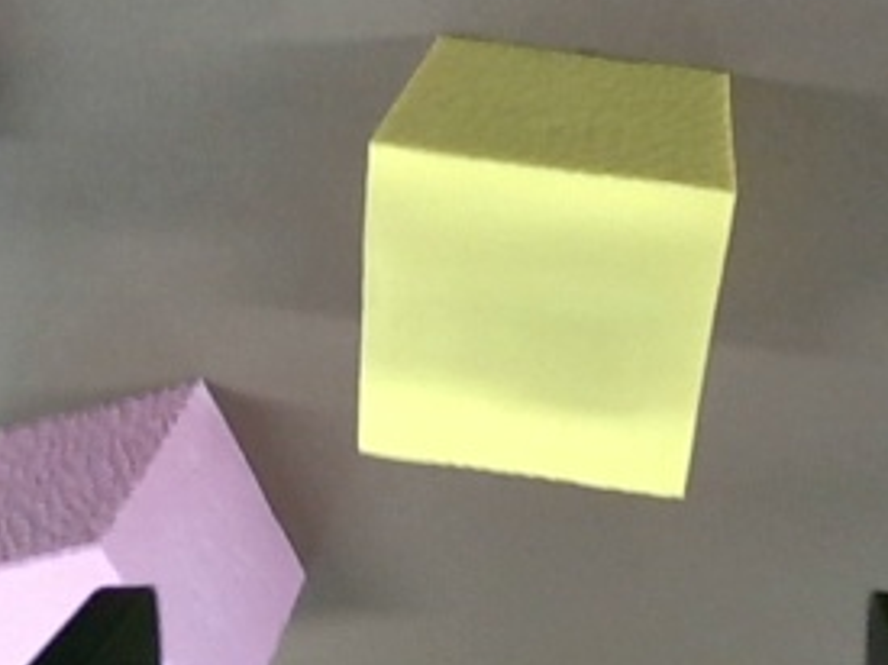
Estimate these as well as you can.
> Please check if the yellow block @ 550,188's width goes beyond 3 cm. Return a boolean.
True
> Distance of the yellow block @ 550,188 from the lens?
Looking through the camera, the yellow block @ 550,188 is about 205 mm away.
